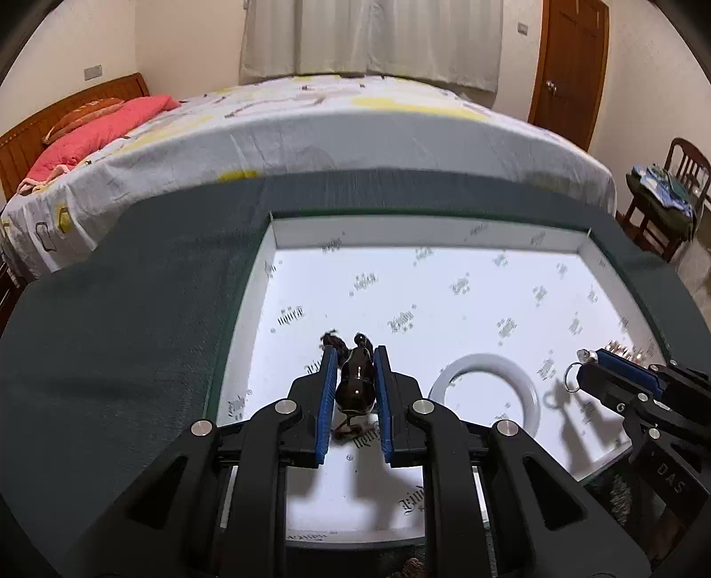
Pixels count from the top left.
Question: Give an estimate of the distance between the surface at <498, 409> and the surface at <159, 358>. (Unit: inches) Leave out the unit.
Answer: 8.6

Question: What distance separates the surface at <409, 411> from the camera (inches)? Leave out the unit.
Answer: 3.0

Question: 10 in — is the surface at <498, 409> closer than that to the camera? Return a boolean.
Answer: true

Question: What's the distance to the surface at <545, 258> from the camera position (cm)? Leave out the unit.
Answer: 22.6

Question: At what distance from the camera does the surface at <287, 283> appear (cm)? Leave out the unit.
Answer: 19.7

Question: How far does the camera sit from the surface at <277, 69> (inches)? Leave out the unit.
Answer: 48.9

